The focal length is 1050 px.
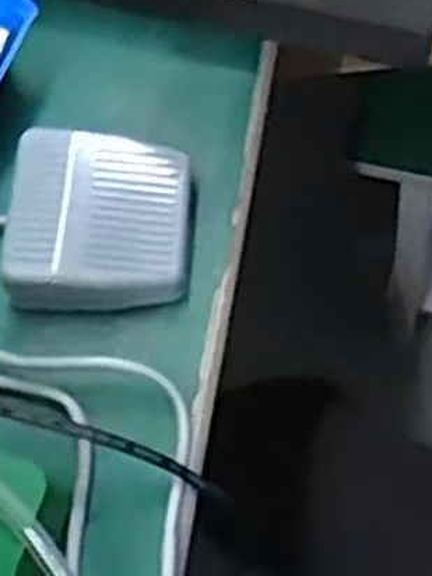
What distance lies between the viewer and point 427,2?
1.701 ft

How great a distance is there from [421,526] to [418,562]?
0.022 meters

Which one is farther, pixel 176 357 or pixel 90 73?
pixel 90 73

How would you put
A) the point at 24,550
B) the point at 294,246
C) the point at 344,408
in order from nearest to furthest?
the point at 24,550 → the point at 344,408 → the point at 294,246

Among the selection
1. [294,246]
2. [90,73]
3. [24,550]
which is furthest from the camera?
[294,246]

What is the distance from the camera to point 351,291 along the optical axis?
1344mm

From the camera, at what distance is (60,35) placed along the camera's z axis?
54.2 centimetres

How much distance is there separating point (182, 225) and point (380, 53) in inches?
5.66

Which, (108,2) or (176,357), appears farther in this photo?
(108,2)

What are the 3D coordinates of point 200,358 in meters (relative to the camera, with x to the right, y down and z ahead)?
(-0.007, 0.031, 0.474)

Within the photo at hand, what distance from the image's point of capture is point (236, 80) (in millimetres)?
531

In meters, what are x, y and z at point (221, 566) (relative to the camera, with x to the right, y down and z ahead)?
(0.004, 0.194, 0.746)

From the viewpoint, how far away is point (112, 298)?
470 millimetres

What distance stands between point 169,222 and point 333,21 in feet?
0.439

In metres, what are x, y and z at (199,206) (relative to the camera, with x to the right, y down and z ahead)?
(-0.008, -0.040, 0.506)

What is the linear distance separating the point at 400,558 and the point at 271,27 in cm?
33.0

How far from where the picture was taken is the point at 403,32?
0.505m

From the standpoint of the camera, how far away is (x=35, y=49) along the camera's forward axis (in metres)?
0.541

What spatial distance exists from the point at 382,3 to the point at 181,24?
0.344 ft

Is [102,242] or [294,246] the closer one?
[102,242]

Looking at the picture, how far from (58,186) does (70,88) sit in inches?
3.05

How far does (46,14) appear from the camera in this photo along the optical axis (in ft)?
1.782

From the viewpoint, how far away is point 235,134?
0.518 meters
